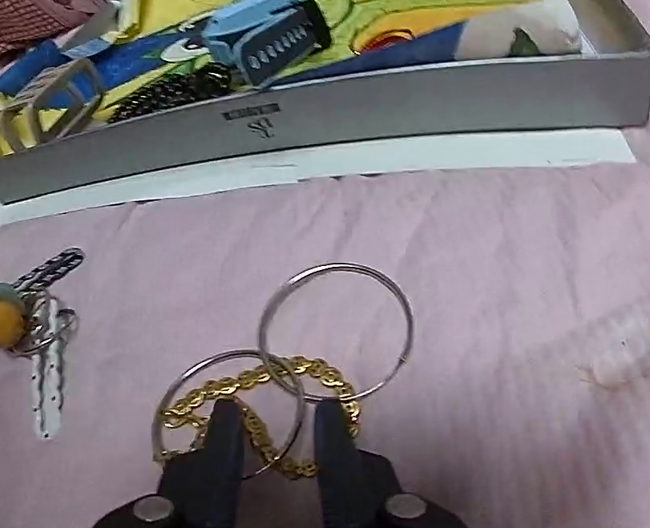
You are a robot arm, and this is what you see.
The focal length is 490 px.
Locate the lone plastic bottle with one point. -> Lone plastic bottle not found
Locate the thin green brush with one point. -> Not in frame
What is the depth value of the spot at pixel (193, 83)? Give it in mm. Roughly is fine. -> 237 mm
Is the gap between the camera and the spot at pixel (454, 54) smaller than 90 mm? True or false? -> False
